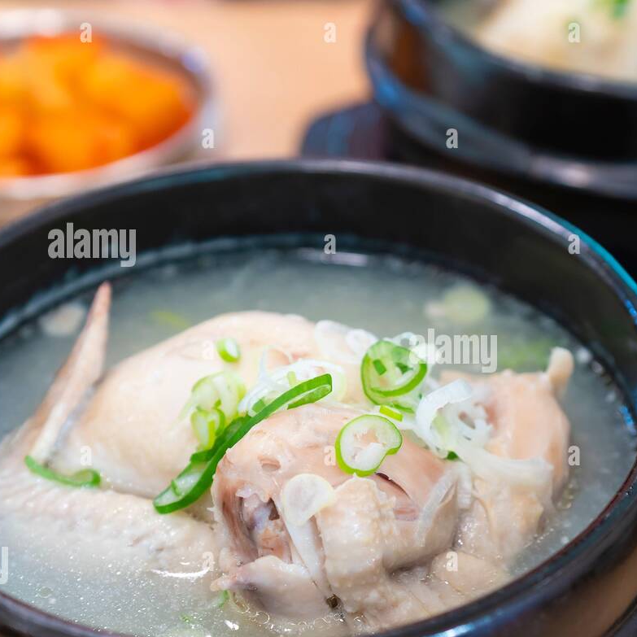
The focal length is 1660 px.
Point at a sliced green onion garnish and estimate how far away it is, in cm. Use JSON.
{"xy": [230, 439], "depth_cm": 34.7}
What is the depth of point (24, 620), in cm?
30.7
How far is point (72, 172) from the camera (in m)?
0.562
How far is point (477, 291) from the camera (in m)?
0.417
